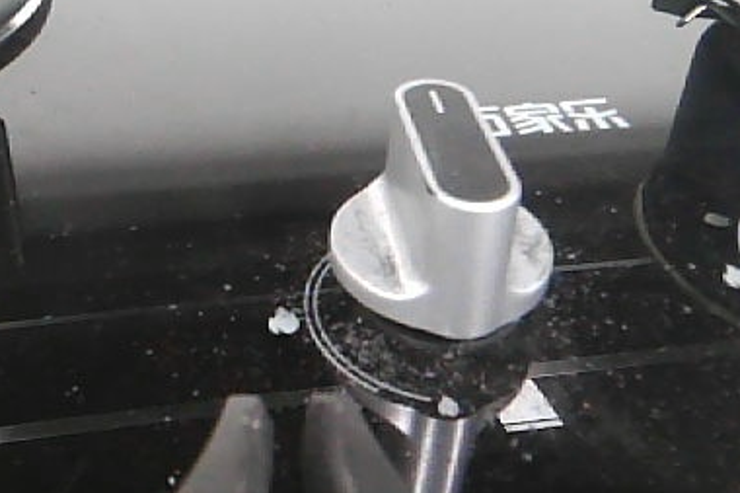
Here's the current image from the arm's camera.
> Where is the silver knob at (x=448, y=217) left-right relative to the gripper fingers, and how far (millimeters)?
I'd say 28 mm right.
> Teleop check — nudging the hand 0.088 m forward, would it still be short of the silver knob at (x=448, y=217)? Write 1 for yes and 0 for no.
0
